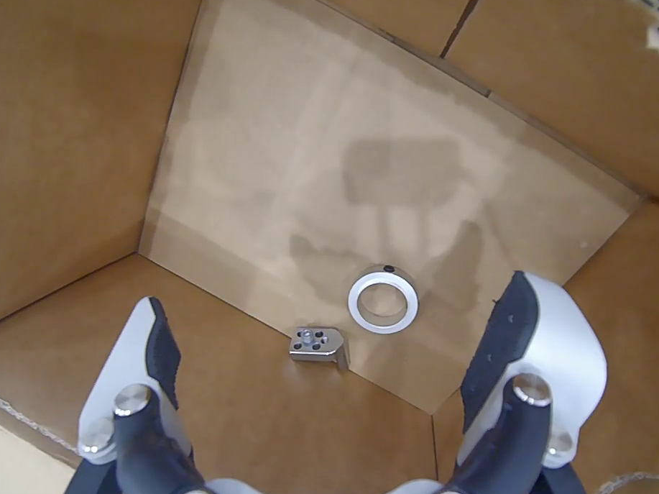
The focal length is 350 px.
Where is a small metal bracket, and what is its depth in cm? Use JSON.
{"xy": [311, 343], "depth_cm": 26.8}
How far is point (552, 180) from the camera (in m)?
0.203
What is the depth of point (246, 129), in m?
0.226
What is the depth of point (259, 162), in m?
0.234
